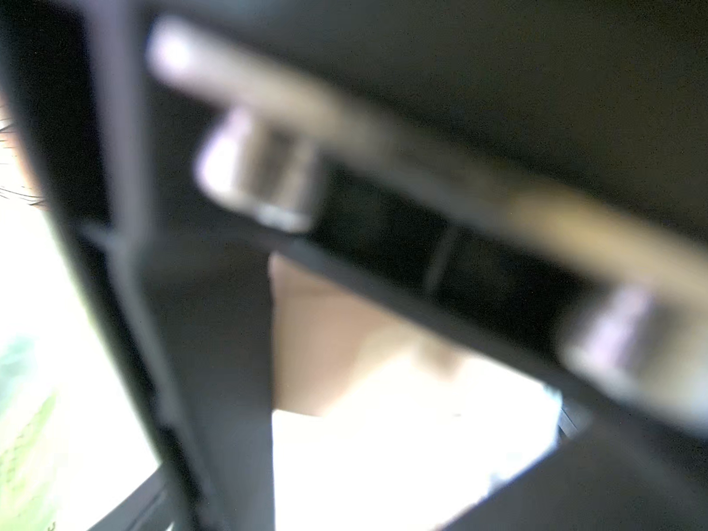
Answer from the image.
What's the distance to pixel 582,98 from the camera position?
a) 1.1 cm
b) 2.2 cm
b
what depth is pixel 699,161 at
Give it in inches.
0.9 in
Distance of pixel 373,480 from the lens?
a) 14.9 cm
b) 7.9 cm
b
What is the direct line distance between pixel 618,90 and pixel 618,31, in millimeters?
5 mm
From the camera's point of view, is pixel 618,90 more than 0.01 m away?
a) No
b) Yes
b
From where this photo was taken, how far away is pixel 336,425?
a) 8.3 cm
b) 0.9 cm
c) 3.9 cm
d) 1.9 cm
a
